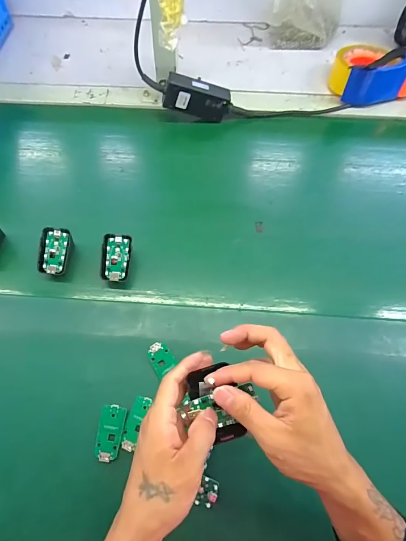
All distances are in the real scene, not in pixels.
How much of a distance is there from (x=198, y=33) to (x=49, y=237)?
610 millimetres

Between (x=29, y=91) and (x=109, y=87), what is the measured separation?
0.537 ft

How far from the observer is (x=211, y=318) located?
452mm

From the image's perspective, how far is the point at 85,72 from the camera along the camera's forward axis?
684 millimetres

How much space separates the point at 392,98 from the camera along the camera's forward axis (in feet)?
2.15

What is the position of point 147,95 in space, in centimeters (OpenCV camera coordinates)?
(-11.4, -34.0, 64.6)

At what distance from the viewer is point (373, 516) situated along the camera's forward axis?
9.77 inches

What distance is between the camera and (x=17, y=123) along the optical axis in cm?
73.1

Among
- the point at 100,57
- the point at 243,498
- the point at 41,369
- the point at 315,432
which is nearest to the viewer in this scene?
the point at 315,432

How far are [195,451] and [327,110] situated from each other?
2.108ft

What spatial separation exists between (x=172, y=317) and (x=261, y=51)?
0.63 meters

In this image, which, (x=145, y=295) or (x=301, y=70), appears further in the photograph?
(x=301, y=70)

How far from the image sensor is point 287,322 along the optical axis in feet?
1.51

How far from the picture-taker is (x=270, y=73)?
0.69 meters

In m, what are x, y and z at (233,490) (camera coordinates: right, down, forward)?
(0.035, 0.260, 0.364)

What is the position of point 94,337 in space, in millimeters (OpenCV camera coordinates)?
(-155, 96, 438)

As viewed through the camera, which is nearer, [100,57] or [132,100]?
[132,100]

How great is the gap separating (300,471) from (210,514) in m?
0.18

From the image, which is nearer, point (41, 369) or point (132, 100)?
point (41, 369)

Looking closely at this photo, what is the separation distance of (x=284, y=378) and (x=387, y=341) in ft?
0.89

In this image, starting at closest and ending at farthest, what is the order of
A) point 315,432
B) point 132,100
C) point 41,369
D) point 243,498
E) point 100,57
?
point 315,432, point 243,498, point 41,369, point 132,100, point 100,57

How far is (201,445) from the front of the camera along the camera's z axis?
24.8cm

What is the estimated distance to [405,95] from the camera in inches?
25.76
